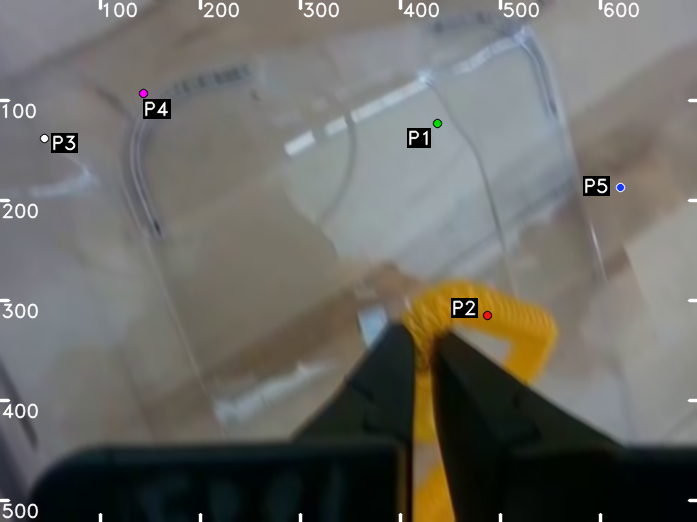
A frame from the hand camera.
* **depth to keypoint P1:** 15.9 centimeters
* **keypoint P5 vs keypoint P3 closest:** keypoint P3
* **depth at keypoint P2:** 10.9 centimeters
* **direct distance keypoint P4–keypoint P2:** 11.3 centimeters
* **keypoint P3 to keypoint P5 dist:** 19.6 centimeters
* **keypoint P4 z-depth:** 13.9 centimeters
